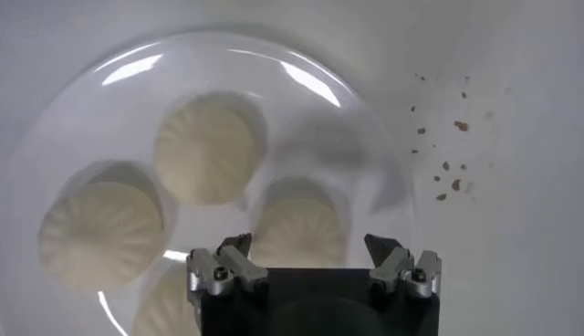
<question>From the camera, how far is the plate at (274, 83)?</question>
<answer>25.3 cm</answer>
<question>how far away is the spot at (220, 286) from the plate at (274, 83)</question>
<answer>17.1 cm</answer>
<question>Find the real distance, not the image one, between the spot at (340, 204) and the spot at (557, 39).</question>
<answer>28.0 cm</answer>
